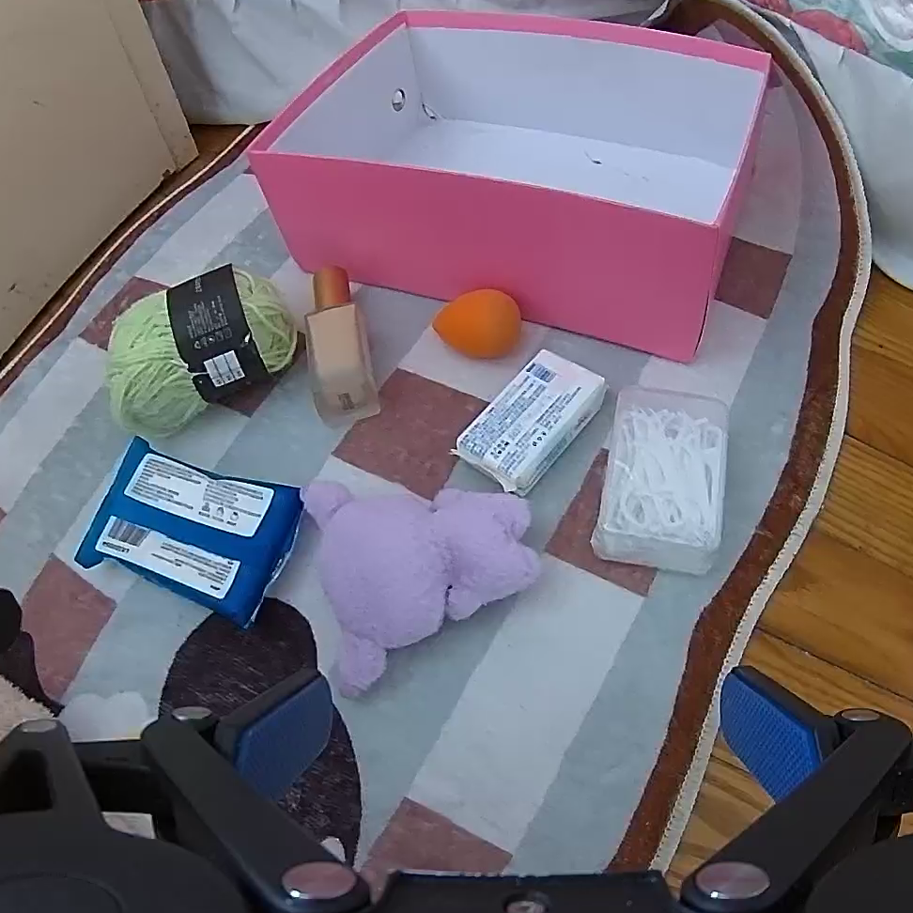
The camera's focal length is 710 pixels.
**The arm must reach the foundation bottle at pixel x=340, y=348, starting from the white packet at pixel x=533, y=420; which direction across the image is that, right or left?**
Left

**With the origin at the foundation bottle at pixel x=340, y=348 and x increasing to the right in the image, is the green yarn ball at pixel x=190, y=353's x coordinate negative or positive?**
Negative

